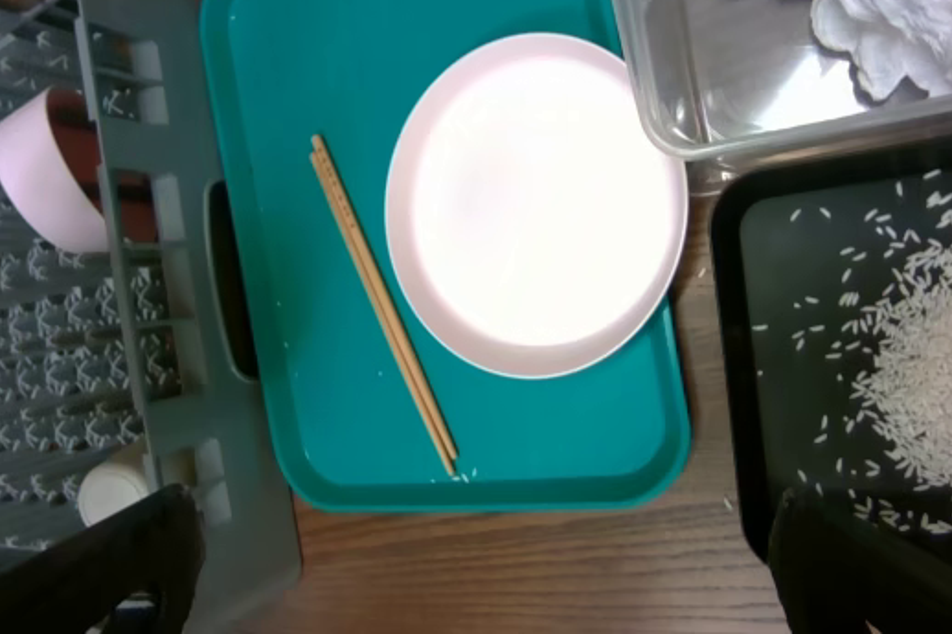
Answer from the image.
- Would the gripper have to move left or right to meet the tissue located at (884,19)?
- It's right for the tissue located at (884,19).
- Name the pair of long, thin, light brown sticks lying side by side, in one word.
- Chopsticks
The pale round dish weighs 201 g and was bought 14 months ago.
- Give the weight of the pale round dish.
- The pale round dish weighs 201 g.
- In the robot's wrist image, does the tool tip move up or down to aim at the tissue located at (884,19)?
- Move up in the image.
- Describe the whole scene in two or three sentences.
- A teal tray holding a pale round dish and a pair of wooden chopsticks sits on a brown wooden surface. To the right are a black tray with a pile of white rice-like grains and a clear container with something white and crumpled inside. On the left is a grey rack holding a pale pink cup and a small white item, and dark gripper fingers show at the bottom corners.
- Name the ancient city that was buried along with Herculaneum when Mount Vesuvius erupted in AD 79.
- Pompeii was buried along with Herculaneum in that eruption.
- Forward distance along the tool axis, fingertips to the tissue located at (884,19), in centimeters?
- Close to 18.4 cm.
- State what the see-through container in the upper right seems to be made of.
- Clear plastic
